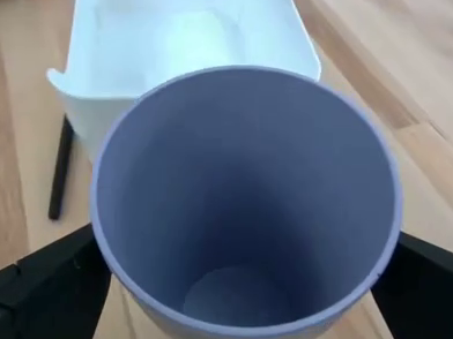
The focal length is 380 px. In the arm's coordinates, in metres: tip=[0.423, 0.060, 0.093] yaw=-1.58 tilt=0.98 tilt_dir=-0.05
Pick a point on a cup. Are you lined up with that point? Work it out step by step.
Cup: pixel (244, 203)
Where the gripper would land if it went straight down: (216, 307)
Offset right in the image ≈ 0.008 m
Offset up in the image ≈ 0.028 m
Image right, in the arm's axes = (cos(yaw), sin(yaw)) = (cos(-1.58), sin(-1.58)) = (-0.009, -1.000)
Image up, in the arm's axes = (-sin(yaw), cos(yaw)) = (1.000, -0.009)
Move = offset right · image right + offset up · image up = 0.008 · (-0.009, -1.000) + 0.028 · (1.000, -0.009) = (0.028, -0.008) m
Target = tip + move = (0.423, 0.060) + (0.028, -0.008) = (0.451, 0.052) m
Length of the move = √(0.028² + (-0.008)²) = 0.029 m
Lined up (within 0.02 m)? 0.029 ≥ 0.02, so no
